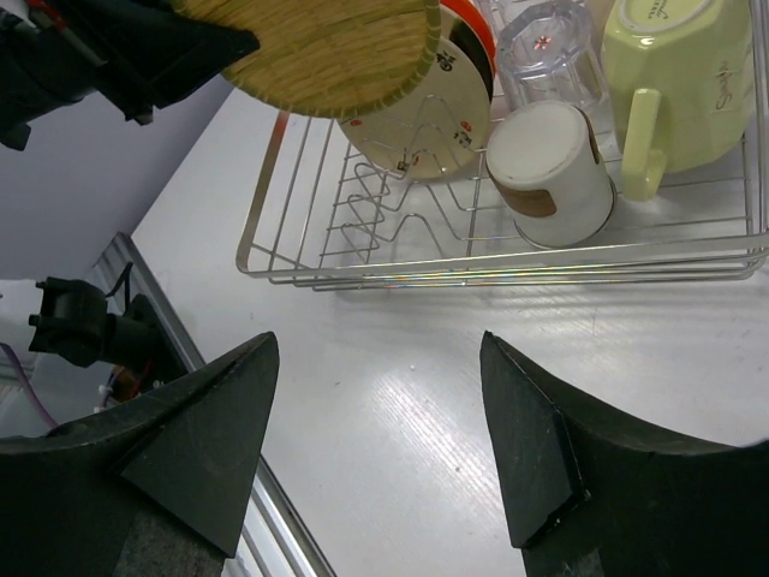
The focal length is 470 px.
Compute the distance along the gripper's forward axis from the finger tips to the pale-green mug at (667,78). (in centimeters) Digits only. 17.8
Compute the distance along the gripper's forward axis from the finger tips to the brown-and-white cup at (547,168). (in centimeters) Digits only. 15.8
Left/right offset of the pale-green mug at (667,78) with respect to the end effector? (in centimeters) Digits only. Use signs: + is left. -15.8
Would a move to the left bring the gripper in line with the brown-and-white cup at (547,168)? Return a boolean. false
